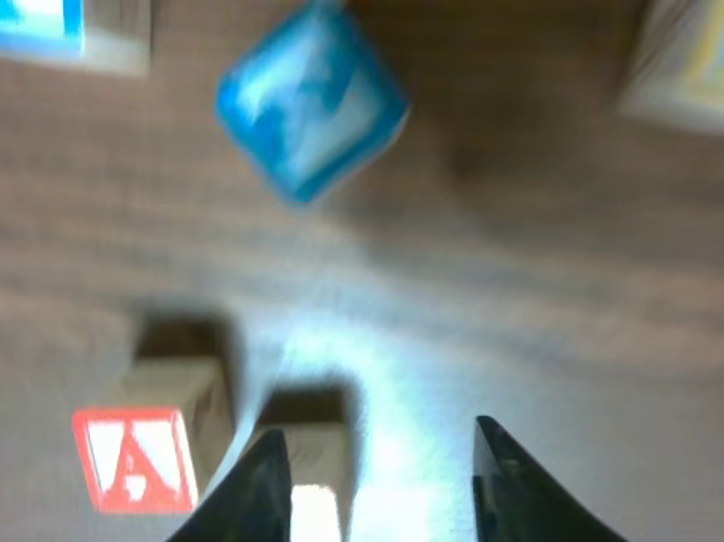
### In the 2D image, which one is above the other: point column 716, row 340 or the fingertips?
Point column 716, row 340

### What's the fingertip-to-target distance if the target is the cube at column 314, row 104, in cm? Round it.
7 cm

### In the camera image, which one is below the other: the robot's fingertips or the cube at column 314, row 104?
The robot's fingertips

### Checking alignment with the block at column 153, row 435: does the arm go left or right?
Left

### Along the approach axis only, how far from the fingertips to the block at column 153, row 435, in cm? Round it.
3 cm

